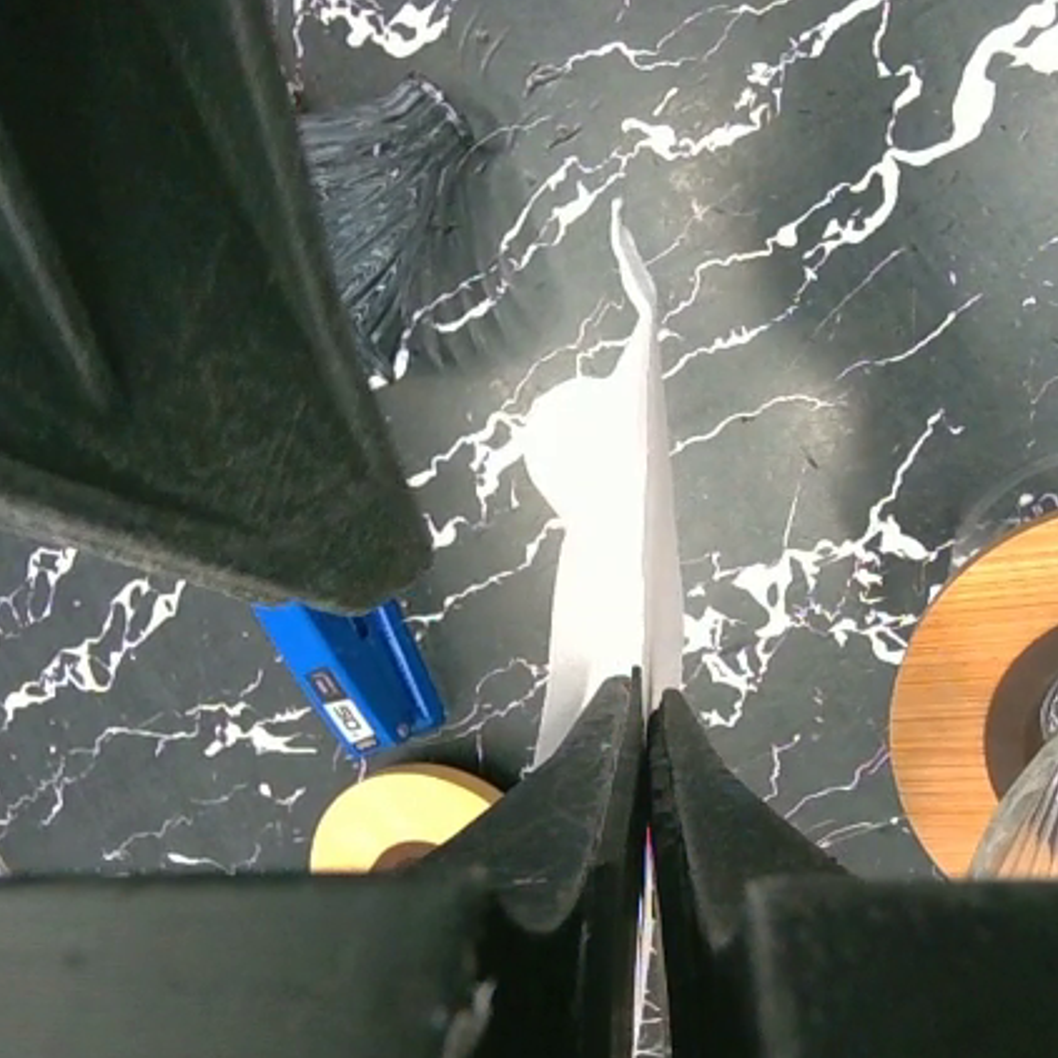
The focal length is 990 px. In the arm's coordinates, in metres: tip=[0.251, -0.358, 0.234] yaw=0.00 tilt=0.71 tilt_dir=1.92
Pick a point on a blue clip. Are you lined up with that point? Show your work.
Blue clip: at (362, 675)
Where the gripper would land, going straight down: (832, 516)
Offset right in the picture ≈ -0.181 m
Offset up in the picture ≈ -0.068 m
Picture right, in the arm's axes = (cos(yaw), sin(yaw)) = (cos(0.00), sin(0.00)) = (1.000, 0.000)
Picture up, in the arm's axes = (-sin(yaw), cos(yaw)) = (0.000, 1.000)
Move = offset right × picture right + offset up × picture up = -0.181 × (1.000, 0.000) + (-0.068) × (0.000, 1.000) = (-0.181, -0.068) m
Goal = tip + move = (0.251, -0.358) + (-0.181, -0.068) = (0.070, -0.426) m
Distance to move = √((-0.181)² + (-0.068)²) = 0.193 m
Lined up (within 0.02 m)? 0.193 ≥ 0.02, so no
